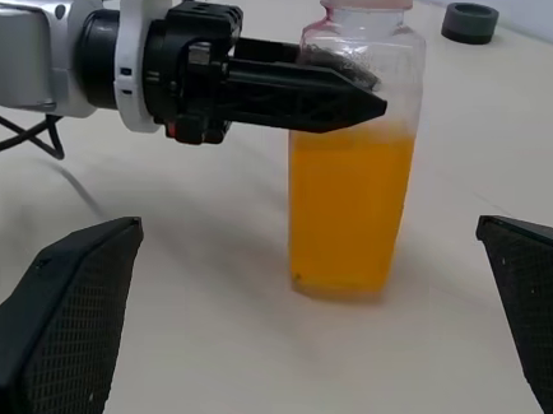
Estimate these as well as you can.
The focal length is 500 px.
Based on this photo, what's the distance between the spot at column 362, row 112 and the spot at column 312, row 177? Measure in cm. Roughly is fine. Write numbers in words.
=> four centimetres
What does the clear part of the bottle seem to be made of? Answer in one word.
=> Plastic
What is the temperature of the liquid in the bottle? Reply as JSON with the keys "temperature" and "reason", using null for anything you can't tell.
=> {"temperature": null, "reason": "The photo doesn't show how warm or cold the liquid is."}
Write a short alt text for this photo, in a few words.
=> Robot gripper holding a bottle of orange liquid
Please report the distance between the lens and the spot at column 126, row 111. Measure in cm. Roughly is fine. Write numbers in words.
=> twenty-four centimetres
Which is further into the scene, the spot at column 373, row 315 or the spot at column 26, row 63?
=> the spot at column 373, row 315
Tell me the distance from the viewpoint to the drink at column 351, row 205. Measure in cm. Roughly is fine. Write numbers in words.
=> twenty-five centimetres
